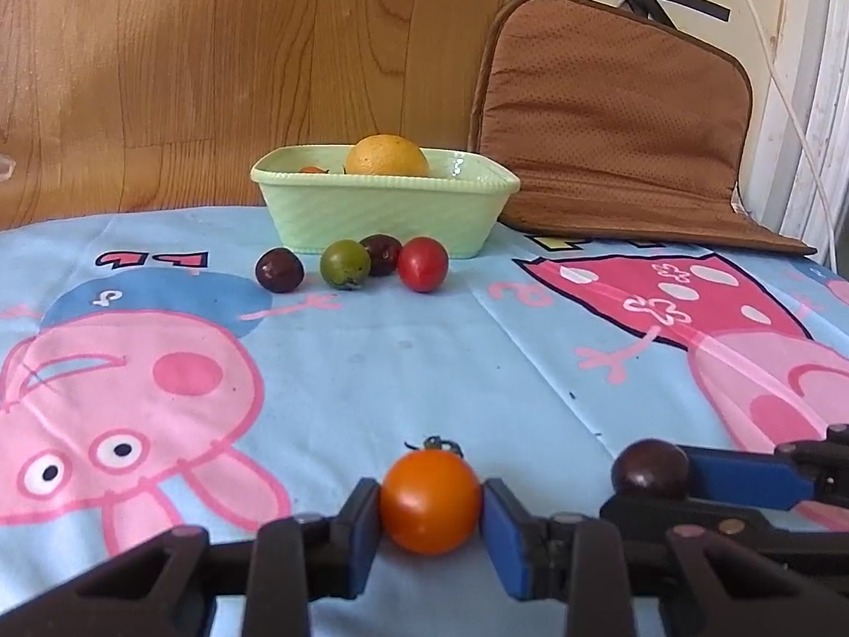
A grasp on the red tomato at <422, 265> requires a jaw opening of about 26 millimetres.
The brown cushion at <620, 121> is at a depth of 521 millimetres.
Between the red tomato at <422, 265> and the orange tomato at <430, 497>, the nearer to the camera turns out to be the orange tomato.
